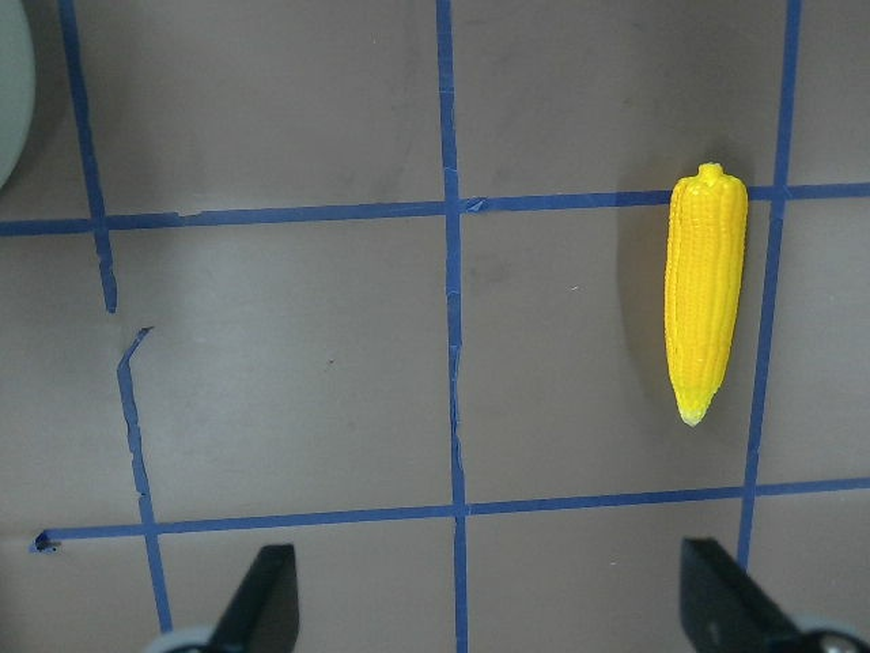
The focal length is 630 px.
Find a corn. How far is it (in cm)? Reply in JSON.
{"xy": [708, 203], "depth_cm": 40.9}
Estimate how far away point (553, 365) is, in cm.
48.1
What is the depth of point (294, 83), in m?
0.42
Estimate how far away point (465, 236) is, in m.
0.45
